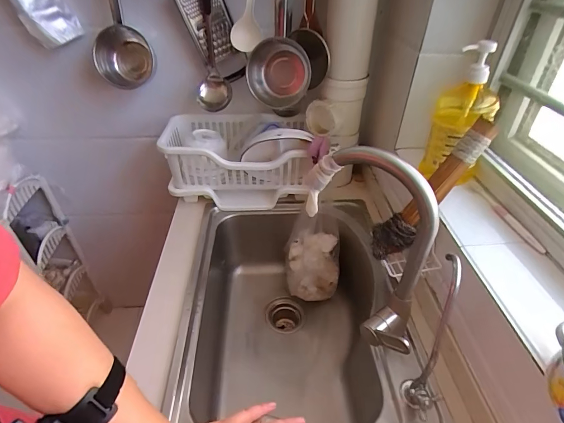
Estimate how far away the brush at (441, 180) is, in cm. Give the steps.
Opposite edges: (496, 127), (373, 255)
Actual size parallel to the image plane ≈ 32.7 cm
Apparent size = √((496 - 373)² + (255 - 127)²) = 178 px
Focal length ≈ 330 px
Distance = focal length × actual size / apparent size = 330 × 32.7 / 178 = 60.6 cm
